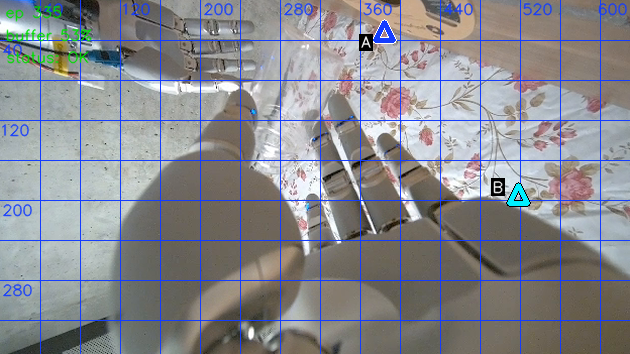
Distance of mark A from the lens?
Approximately 653 millimeters
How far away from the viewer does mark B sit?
Approximately 474 millimeters
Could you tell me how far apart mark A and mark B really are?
Approximately 504 millimeters
